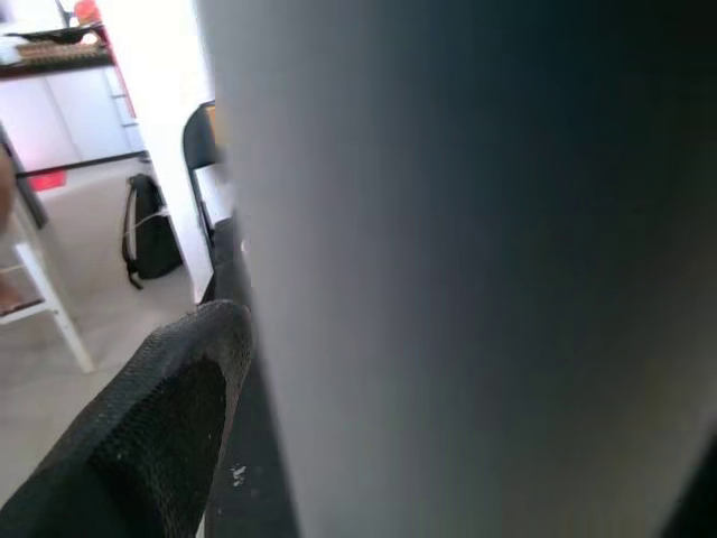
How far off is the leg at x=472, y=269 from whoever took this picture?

4.7 cm.

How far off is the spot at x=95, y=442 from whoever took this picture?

5.7 cm.

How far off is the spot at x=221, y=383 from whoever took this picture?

7.8 cm.

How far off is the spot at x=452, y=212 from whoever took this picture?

4.5 cm.

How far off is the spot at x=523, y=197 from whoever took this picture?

4.4 cm.

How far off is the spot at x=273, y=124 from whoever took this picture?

4.8 cm.

